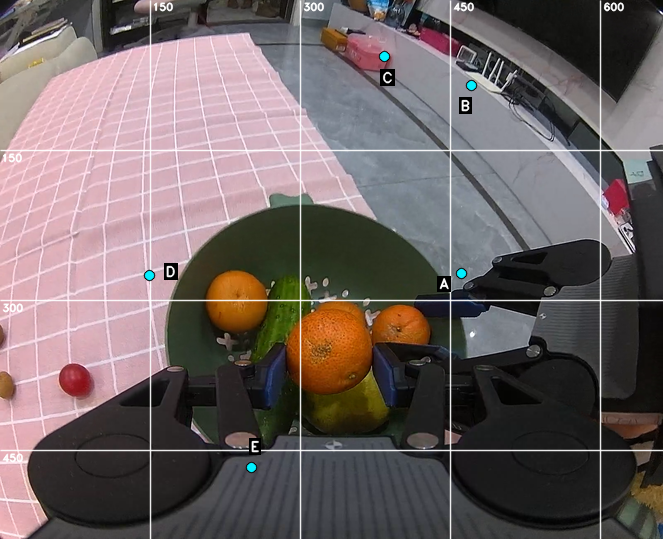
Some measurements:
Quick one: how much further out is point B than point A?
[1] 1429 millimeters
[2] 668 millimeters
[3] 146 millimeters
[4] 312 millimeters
[4]
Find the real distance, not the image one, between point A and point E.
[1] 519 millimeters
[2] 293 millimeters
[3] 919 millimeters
[3]
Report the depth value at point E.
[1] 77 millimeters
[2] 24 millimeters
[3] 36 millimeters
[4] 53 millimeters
[4]
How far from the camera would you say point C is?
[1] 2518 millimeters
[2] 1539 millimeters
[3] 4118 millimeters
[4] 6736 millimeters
[2]
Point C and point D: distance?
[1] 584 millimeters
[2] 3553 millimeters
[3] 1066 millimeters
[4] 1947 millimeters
[4]
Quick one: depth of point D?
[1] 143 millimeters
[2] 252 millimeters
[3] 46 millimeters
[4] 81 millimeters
[2]
